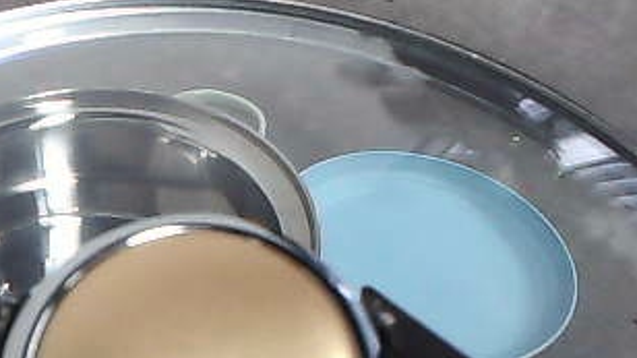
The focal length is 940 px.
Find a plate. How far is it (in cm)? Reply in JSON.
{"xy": [437, 257], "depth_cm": 62.9}
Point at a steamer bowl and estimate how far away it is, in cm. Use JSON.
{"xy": [56, 195], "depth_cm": 49.5}
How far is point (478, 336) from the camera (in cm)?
58.0
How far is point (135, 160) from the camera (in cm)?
51.2
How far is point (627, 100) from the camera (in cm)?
77.4
